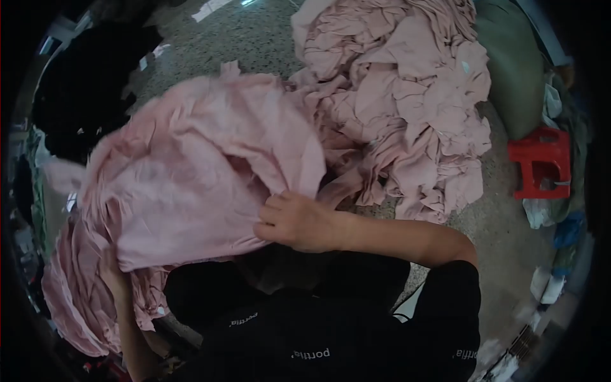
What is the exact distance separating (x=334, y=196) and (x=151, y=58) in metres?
0.992

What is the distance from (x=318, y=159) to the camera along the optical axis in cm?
33.1

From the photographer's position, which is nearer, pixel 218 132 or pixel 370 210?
pixel 218 132

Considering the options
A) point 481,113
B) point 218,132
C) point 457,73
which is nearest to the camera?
point 218,132

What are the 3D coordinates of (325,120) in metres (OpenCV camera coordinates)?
(0.070, -0.196, 0.553)

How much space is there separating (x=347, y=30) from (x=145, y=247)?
0.636 meters

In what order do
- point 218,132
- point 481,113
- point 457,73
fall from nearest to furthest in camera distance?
point 218,132, point 457,73, point 481,113

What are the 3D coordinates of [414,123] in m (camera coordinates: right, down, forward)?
(0.306, -0.172, 0.446)

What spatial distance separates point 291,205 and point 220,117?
0.235 metres

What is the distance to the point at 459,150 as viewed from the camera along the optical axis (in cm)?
48.6

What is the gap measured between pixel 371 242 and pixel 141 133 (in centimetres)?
55.4

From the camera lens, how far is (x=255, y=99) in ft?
1.247

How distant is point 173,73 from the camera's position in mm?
549

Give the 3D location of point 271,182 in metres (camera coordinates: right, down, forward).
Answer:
(-0.053, -0.008, 0.339)

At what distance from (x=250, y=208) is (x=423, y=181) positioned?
0.478 metres

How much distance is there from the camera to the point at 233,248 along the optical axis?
0.269m

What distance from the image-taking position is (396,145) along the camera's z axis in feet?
1.711

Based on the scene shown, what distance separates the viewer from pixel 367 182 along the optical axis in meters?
0.552

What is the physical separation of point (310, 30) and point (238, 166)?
0.388 metres

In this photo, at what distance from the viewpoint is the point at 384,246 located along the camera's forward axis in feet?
0.759

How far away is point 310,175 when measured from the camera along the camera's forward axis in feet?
1.062

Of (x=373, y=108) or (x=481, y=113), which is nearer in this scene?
(x=373, y=108)

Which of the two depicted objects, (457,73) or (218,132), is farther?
(457,73)
